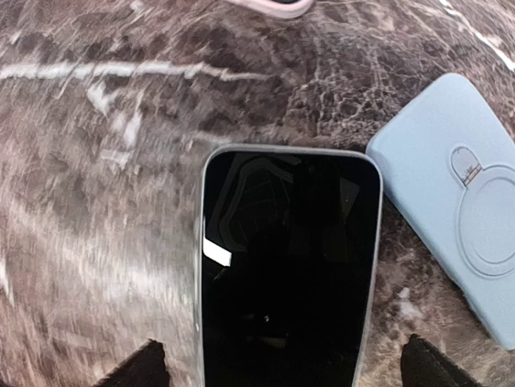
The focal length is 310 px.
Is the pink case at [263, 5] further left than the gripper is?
yes
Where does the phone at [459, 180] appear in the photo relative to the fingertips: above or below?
above
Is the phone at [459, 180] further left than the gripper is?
no
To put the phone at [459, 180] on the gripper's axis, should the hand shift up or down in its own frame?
up
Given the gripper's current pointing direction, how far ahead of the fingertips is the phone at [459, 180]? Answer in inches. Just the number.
2.4
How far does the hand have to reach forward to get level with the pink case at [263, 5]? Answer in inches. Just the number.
3.8
